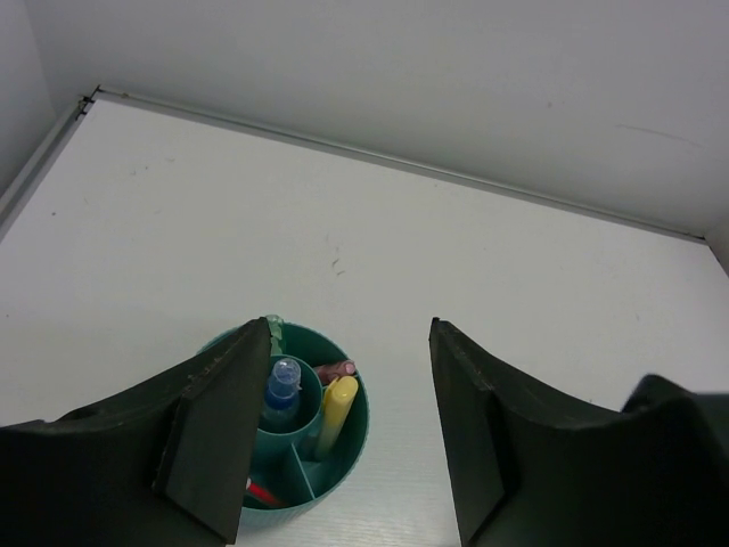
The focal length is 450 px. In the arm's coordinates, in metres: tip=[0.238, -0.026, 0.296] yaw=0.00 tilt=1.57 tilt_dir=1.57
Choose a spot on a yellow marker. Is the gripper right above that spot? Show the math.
Yellow marker: at (335, 413)
Going straight down, the gripper lands at: (260, 508)
Offset right in the picture ≈ 0.037 m
Offset up in the picture ≈ 0.047 m
Picture right, in the arm's axes = (cos(yaw), sin(yaw)) = (cos(0.00), sin(0.00)) = (1.000, 0.000)
Picture up, in the arm's axes = (-sin(yaw), cos(yaw)) = (0.000, 1.000)
Move = offset right · picture right + offset up · picture up = 0.037 · (1.000, 0.000) + 0.047 · (0.000, 1.000) = (0.037, 0.047) m
New position = tip + move = (0.238, -0.026) + (0.037, 0.047) = (0.275, 0.021) m
Distance to move = √(0.037² + 0.047²) = 0.060 m
Lined up (within 0.02 m)? 0.060 ≥ 0.02, so no
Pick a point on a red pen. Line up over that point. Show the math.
Red pen: at (264, 495)
Going straight down, the gripper lands at: (260, 508)
Offset right in the picture ≈ 0.001 m
Offset up in the picture ≈ 0.008 m
Picture right, in the arm's axes = (cos(yaw), sin(yaw)) = (cos(0.00), sin(0.00)) = (1.000, 0.000)
Picture up, in the arm's axes = (-sin(yaw), cos(yaw)) = (0.000, 1.000)
Move = offset right · picture right + offset up · picture up = 0.001 · (1.000, 0.000) + 0.008 · (0.000, 1.000) = (0.001, 0.008) m
New position = tip + move = (0.238, -0.026) + (0.001, 0.008) = (0.239, -0.018) m
Distance to move = √(0.001² + 0.008²) = 0.008 m
Lined up before the move (within 0.02 m)? 0.008 < 0.02, so yes
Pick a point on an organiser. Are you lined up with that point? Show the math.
Organiser: at (360, 427)
Going straight down, the gripper lands at: (260, 508)
Offset right in the picture ≈ 0.068 m
Offset up in the picture ≈ 0.055 m
Picture right, in the arm's axes = (cos(yaw), sin(yaw)) = (cos(0.00), sin(0.00)) = (1.000, 0.000)
Picture up, in the arm's axes = (-sin(yaw), cos(yaw)) = (0.000, 1.000)
Move = offset right · picture right + offset up · picture up = 0.068 · (1.000, 0.000) + 0.055 · (0.000, 1.000) = (0.068, 0.055) m
New position = tip + move = (0.238, -0.026) + (0.068, 0.055) = (0.306, 0.029) m
Distance to move = √(0.068² + 0.055²) = 0.087 m
Lined up (within 0.02 m)? 0.087 ≥ 0.02, so no
